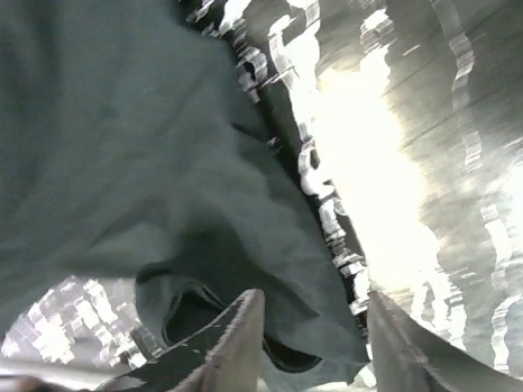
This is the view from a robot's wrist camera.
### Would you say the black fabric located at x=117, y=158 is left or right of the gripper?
left

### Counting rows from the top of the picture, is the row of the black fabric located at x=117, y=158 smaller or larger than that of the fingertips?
smaller

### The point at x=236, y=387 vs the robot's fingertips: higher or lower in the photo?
lower

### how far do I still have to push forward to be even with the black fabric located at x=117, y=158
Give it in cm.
17.7

